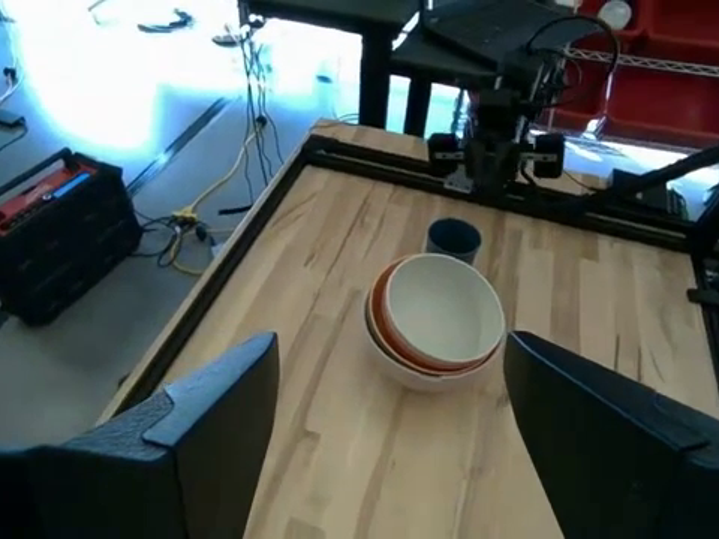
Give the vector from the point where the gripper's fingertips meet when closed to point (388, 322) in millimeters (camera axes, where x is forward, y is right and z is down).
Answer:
(468, 28, 43)

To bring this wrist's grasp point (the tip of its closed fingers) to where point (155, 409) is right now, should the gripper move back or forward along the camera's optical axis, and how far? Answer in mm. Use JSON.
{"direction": "back", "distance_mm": 44}

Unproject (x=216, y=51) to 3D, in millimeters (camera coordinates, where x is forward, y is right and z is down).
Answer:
(3333, -998, -1516)

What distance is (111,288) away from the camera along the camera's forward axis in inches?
71.72

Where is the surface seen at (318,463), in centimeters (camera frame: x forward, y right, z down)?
(58.4, -5.1, 23.6)

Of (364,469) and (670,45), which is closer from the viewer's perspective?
(364,469)

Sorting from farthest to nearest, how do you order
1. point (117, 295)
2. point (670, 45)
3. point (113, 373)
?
point (117, 295), point (113, 373), point (670, 45)

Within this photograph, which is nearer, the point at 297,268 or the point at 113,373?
the point at 297,268

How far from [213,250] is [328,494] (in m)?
1.57

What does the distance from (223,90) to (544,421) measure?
3.20 m

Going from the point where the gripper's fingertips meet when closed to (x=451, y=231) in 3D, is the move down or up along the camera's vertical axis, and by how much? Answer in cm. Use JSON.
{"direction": "up", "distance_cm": 7.8}

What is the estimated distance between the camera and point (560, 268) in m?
0.85

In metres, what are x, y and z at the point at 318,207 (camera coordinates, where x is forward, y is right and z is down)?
(0.920, -0.079, -0.118)

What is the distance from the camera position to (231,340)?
69.6cm

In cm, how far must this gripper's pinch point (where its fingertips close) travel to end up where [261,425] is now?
3.3

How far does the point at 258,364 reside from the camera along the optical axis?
0.08 meters

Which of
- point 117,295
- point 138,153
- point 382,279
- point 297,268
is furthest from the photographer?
point 138,153

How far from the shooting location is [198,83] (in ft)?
9.84

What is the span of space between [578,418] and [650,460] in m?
0.01

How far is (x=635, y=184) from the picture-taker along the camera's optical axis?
0.85 m

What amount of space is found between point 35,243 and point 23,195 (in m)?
0.17

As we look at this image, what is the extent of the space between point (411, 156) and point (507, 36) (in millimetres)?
425

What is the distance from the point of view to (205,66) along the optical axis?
3.17m

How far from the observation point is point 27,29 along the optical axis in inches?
133.95

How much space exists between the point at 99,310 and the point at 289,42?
2422mm

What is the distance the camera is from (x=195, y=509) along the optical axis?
59 mm

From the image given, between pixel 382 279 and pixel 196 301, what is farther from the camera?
pixel 196 301
